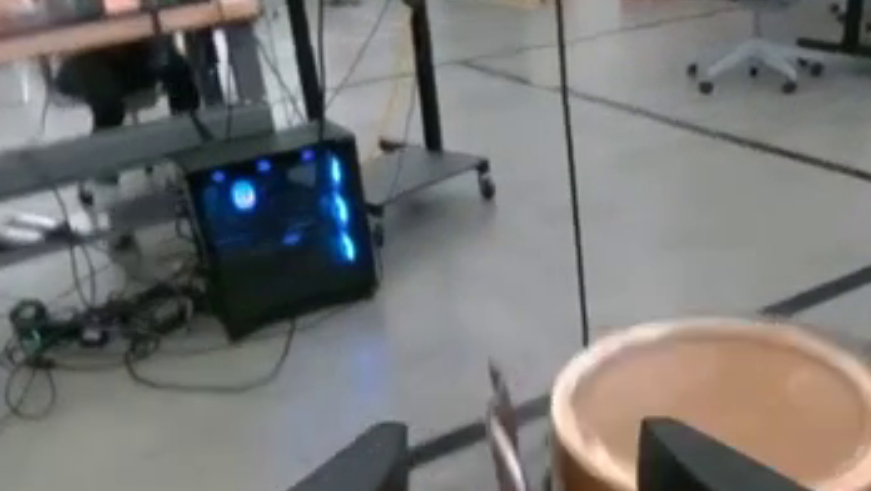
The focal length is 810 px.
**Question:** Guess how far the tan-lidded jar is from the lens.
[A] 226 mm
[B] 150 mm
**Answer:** B

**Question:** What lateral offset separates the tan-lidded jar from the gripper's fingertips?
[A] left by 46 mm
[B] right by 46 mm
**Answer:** B

